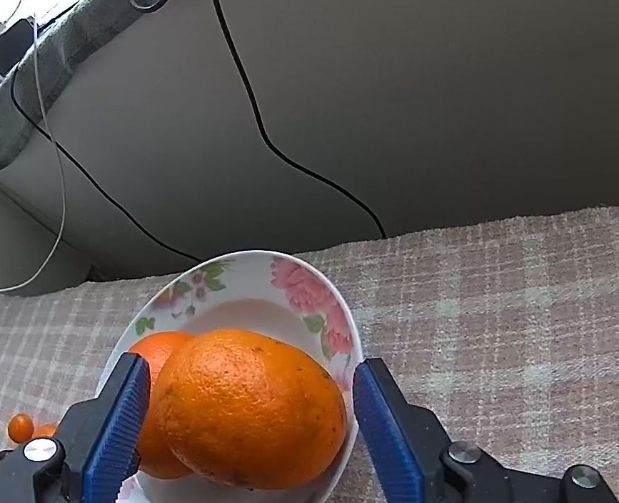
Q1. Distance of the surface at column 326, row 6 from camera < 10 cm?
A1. no

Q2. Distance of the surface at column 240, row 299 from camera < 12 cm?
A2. no

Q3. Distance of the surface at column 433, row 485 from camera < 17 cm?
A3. yes

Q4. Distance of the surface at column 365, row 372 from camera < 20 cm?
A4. yes

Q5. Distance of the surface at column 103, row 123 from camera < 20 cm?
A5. no

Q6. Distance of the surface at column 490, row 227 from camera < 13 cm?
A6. no

